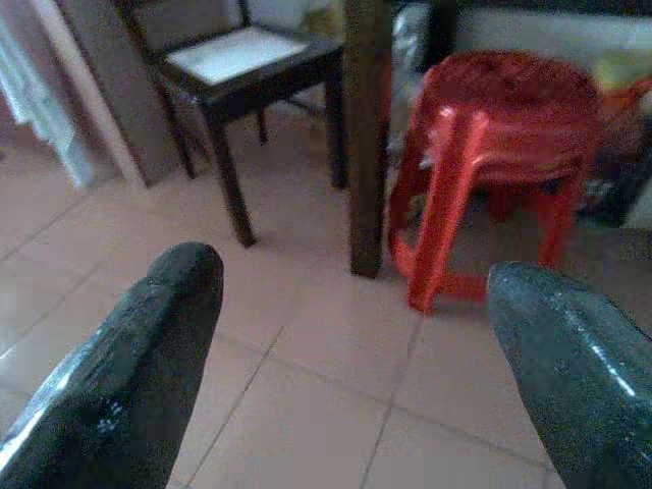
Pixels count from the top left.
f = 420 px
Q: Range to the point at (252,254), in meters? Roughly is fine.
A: It's about 1.06 m away.
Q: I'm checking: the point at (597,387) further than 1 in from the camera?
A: yes
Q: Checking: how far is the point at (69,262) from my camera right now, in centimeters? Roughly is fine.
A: Somewhere near 107 cm.
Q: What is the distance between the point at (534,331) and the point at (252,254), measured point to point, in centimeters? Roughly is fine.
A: Around 101 cm, point to point.
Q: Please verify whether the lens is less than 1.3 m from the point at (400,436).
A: yes
